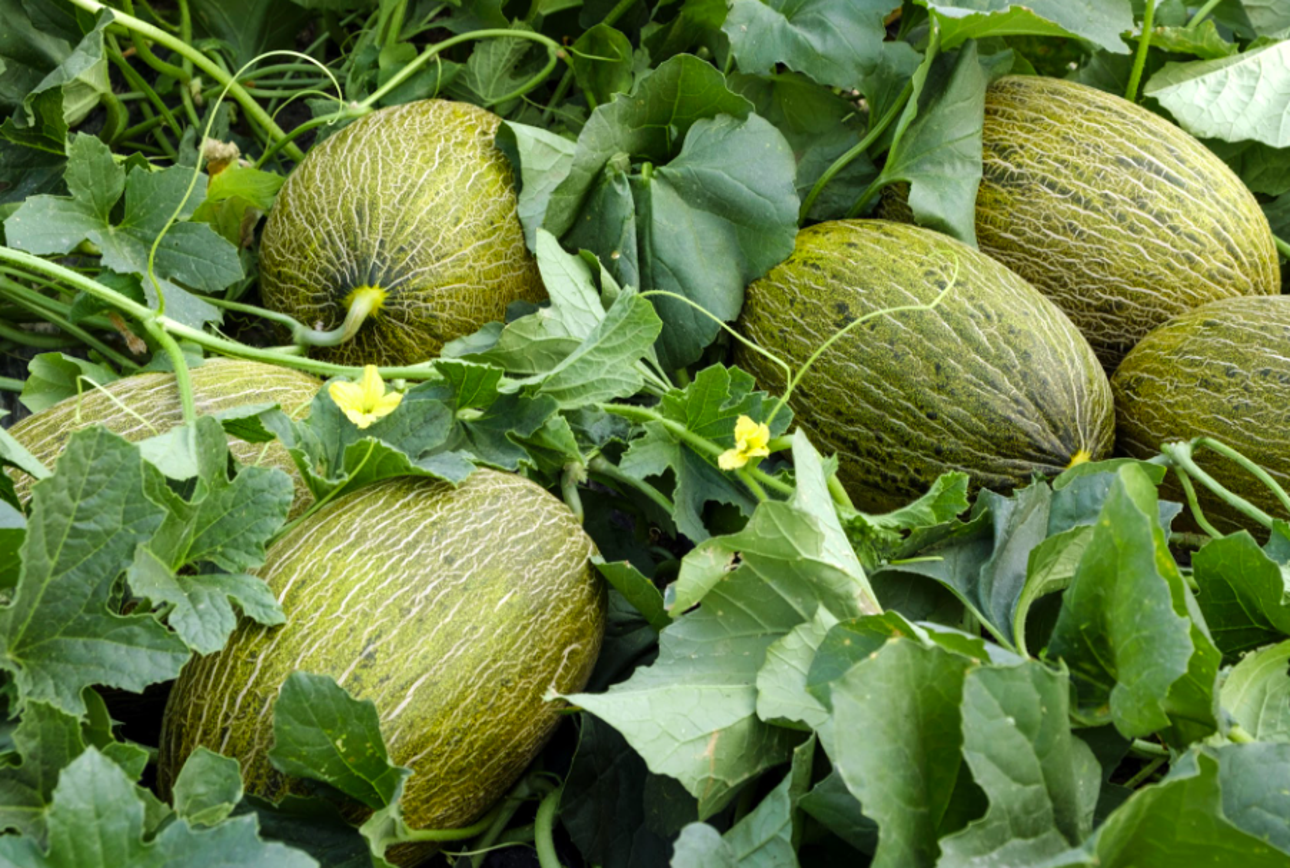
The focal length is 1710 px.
Before I go further, how long is the green leaf at pixel column 735, row 642?
Options: 7.6 inches | 5.2 inches
Answer: 7.6 inches
Teleop here, how wide is the striped melon at pixel column 1113, row 210 so I can set the jaws?
Options: 6.1 inches | 9.9 inches
Answer: 6.1 inches
What depth would a depth sensor at the camera report for the striped melon at pixel column 1113, row 210?
Options: 412.4 inches | 48.5 inches | 98.9 inches | 202.0 inches
Answer: 48.5 inches
How wide do my fingers need to spread to hold the green stem at pixel column 855, row 150?
Answer: 0.3 inches.
